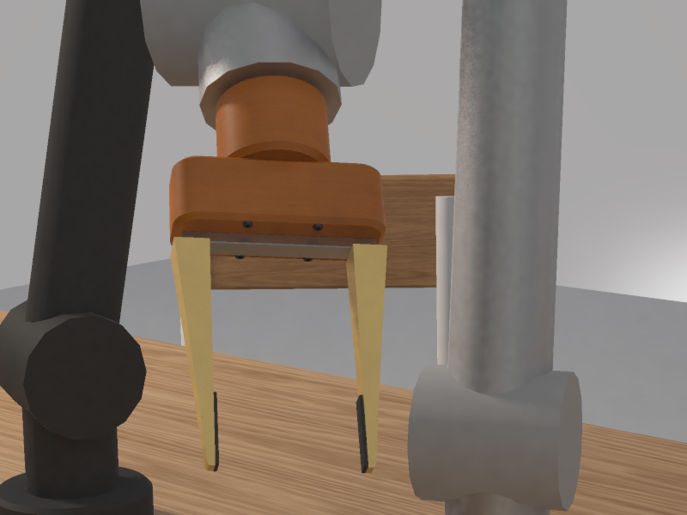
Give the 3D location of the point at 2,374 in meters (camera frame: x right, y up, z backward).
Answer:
(-0.279, -0.096, -1.411)

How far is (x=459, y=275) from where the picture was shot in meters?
1.18

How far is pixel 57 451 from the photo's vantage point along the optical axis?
4.537 ft

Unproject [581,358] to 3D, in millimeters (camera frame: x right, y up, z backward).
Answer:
(703, -298, -5092)

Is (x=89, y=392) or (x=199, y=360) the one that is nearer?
(x=199, y=360)

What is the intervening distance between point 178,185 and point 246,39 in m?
0.09

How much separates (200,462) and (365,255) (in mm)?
812

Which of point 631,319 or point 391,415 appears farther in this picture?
point 631,319

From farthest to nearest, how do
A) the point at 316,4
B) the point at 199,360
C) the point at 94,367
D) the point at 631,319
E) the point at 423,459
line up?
the point at 631,319 → the point at 94,367 → the point at 423,459 → the point at 316,4 → the point at 199,360

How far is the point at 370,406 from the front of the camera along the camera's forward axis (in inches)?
31.41

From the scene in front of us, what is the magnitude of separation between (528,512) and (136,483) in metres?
0.39

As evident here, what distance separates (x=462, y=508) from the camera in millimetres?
1175

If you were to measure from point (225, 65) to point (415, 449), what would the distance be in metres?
0.39

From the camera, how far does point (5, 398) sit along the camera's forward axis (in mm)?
1868

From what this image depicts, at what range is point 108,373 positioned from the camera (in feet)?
4.49

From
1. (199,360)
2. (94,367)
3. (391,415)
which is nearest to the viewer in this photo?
(199,360)

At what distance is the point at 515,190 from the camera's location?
1.16 m

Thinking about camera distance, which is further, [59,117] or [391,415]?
[391,415]

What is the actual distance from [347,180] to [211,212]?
71 mm

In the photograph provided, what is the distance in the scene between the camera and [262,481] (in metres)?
1.55

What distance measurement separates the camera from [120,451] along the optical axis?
65.14 inches

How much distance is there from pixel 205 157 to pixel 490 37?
0.39m

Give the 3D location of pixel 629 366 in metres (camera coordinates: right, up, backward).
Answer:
(0.824, -0.313, -4.983)
